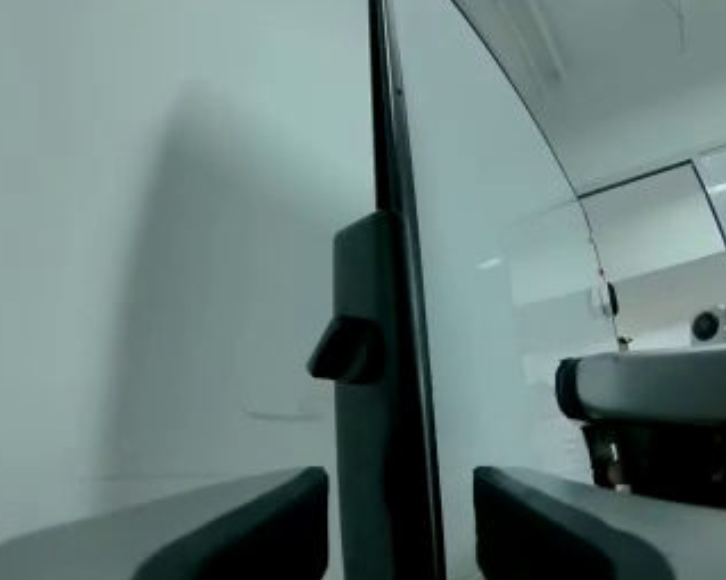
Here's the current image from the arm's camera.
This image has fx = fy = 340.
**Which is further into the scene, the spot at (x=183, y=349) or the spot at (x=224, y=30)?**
the spot at (x=224, y=30)

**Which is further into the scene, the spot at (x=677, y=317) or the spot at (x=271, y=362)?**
the spot at (x=677, y=317)

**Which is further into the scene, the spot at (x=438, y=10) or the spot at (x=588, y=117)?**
the spot at (x=588, y=117)

